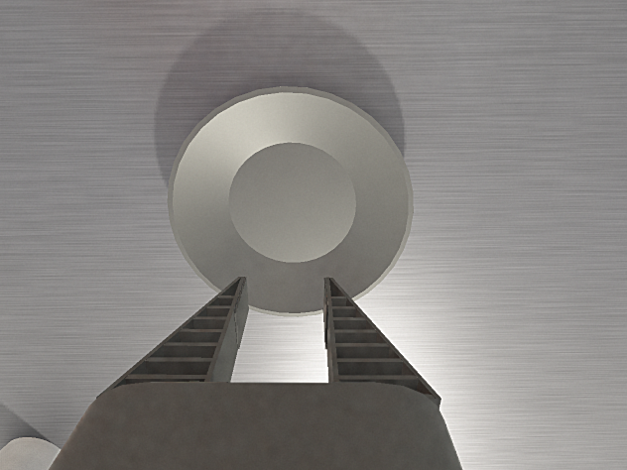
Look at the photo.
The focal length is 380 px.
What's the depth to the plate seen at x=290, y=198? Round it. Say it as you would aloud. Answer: Twenty-four centimetres.
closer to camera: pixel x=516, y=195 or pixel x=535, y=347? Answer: Pixel x=516, y=195.
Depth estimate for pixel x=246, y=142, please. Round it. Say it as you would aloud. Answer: Twenty-two centimetres.
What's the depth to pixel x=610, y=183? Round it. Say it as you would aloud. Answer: Twenty-four centimetres.
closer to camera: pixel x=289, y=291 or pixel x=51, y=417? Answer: Pixel x=289, y=291.
